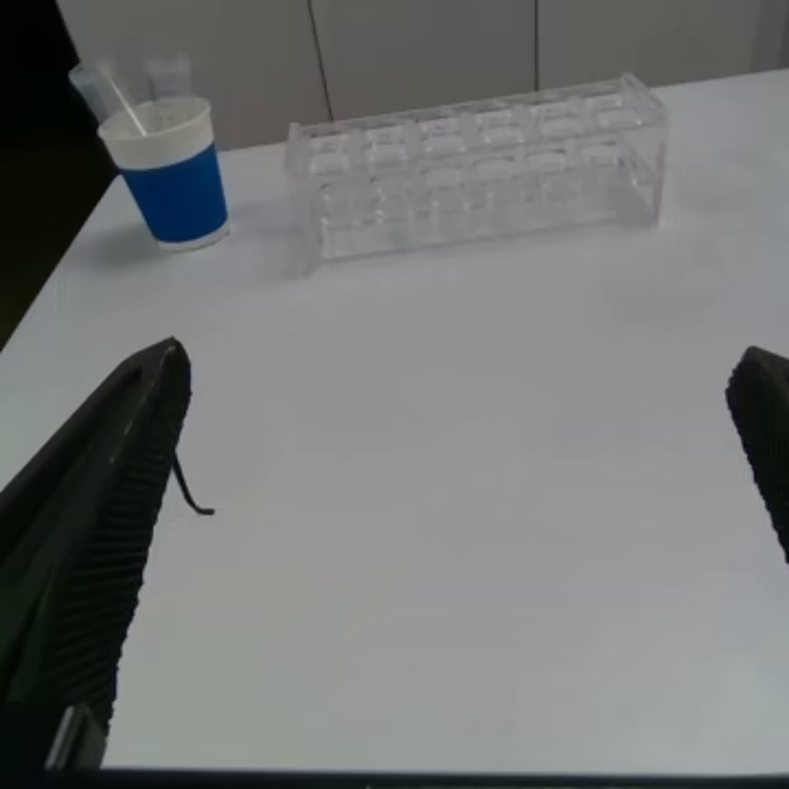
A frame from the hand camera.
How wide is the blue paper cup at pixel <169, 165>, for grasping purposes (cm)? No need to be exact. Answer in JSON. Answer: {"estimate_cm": 7}
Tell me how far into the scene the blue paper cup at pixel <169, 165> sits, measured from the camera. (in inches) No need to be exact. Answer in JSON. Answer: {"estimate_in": 19}
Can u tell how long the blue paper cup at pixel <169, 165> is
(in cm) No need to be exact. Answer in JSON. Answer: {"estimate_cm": 10}
